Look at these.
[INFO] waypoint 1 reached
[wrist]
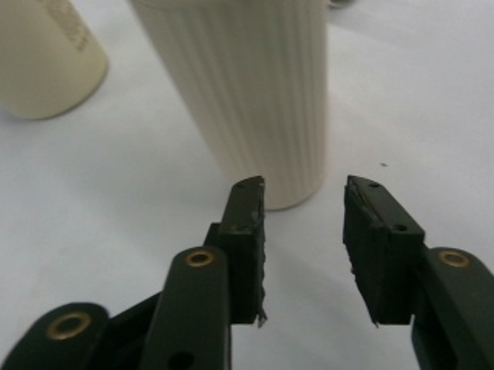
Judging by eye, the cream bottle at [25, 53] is 201 millimeters from the camera.
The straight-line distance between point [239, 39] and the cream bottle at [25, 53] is 167 millimeters.
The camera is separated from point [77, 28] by 223 millimeters.
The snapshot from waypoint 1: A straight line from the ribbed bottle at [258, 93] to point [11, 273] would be 169 millimeters long.
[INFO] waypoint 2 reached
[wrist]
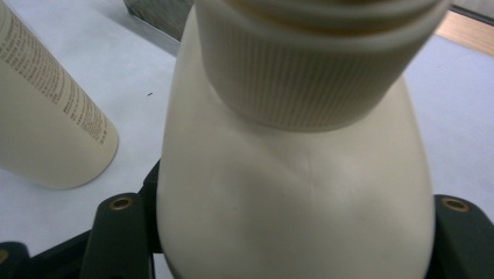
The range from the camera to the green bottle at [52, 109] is 158 millimeters.
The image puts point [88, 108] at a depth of 194 millimeters.
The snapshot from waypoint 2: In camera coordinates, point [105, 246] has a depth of 57 millimeters.
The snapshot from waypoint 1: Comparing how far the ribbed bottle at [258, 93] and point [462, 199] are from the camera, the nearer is the ribbed bottle at [258, 93].
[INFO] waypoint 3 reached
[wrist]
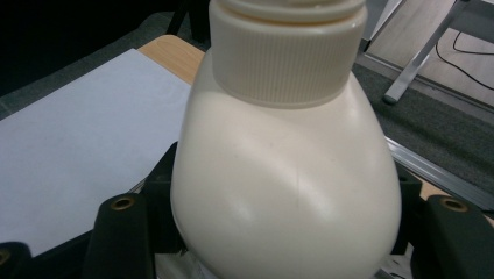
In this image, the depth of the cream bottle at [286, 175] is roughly 63 millimeters.
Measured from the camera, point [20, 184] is 289 millimeters away.
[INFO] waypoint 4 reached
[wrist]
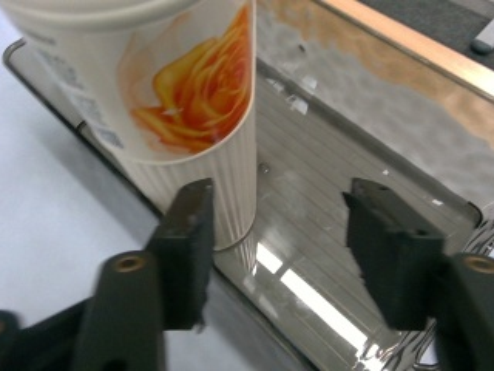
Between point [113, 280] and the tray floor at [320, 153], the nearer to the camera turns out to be point [113, 280].
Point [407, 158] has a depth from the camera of 230 millimeters.
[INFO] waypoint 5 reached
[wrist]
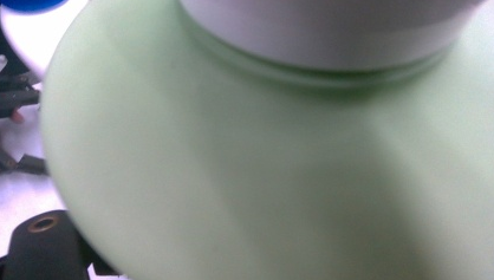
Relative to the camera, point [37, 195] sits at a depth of 304 millimeters.
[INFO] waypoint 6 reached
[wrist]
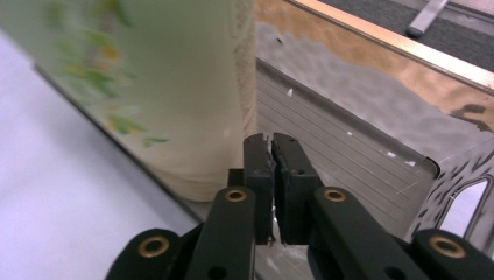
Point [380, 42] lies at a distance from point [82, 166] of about 244 millimeters.
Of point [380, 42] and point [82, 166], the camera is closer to point [380, 42].
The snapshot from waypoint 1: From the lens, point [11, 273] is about 187 millimeters away.
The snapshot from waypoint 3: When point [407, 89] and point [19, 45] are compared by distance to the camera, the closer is point [19, 45].
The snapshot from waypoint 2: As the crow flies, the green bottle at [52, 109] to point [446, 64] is 386 millimeters.
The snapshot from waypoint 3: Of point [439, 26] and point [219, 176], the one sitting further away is point [439, 26].
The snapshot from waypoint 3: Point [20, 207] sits 274 millimeters from the camera.
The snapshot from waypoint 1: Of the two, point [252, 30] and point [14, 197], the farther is point [14, 197].
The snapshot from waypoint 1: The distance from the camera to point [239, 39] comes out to 93 millimeters.
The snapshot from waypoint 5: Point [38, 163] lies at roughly 293 millimeters from the camera.
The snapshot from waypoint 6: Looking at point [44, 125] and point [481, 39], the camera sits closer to point [44, 125].
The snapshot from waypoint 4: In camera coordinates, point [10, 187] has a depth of 235 millimeters.
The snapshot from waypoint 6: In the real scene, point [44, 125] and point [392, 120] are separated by 305 millimeters, point to point.
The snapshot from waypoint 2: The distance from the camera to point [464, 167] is 237 millimeters.
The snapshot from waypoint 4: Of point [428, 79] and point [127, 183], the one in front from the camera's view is point [428, 79].
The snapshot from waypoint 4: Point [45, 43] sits 86 millimeters from the camera.
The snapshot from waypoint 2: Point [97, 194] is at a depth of 219 millimeters.
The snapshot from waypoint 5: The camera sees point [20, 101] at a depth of 311 millimeters.
